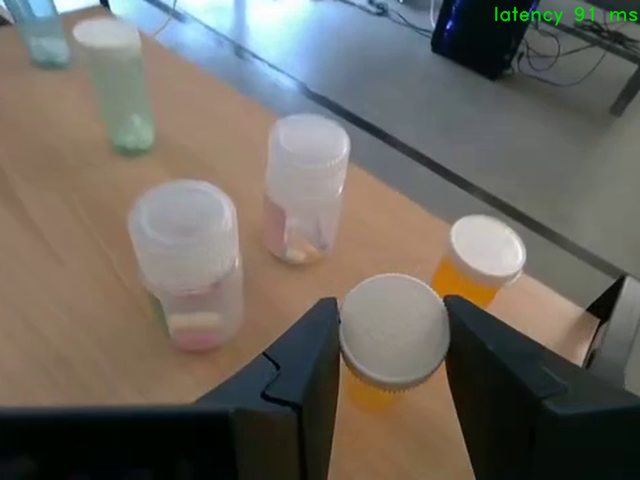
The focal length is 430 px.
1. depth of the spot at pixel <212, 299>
It's about 5.7 inches away.
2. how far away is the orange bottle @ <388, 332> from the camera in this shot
Somewhere near 3.7 inches.
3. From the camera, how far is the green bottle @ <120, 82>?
8.2 inches, roughly.
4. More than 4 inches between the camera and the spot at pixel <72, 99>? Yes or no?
Yes
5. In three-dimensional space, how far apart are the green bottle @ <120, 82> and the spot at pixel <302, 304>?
Just about 5.2 inches.
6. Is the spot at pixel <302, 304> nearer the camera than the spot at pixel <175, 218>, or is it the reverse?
The spot at pixel <175, 218>, it seems.
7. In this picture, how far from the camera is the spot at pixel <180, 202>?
Looks like 5.4 inches.
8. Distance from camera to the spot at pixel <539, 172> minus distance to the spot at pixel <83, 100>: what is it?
The gap is 63.4 inches.
